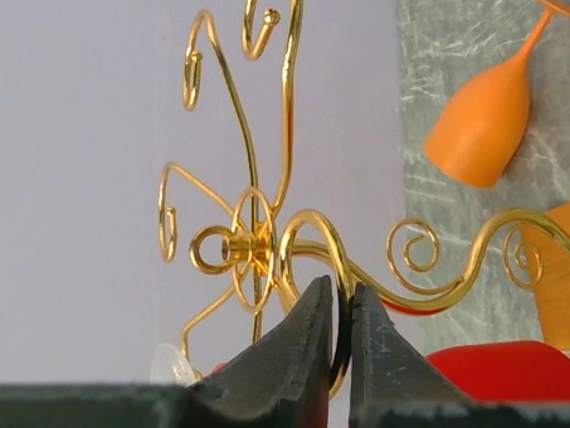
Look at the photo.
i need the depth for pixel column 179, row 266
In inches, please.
21.7 inches
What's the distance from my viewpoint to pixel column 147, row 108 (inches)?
21.9 inches
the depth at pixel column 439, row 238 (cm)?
60.3 centimeters
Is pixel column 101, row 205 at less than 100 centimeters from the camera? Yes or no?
yes
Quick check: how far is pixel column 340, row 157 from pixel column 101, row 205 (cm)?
26.4 centimeters
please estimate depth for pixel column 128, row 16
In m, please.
0.558 meters
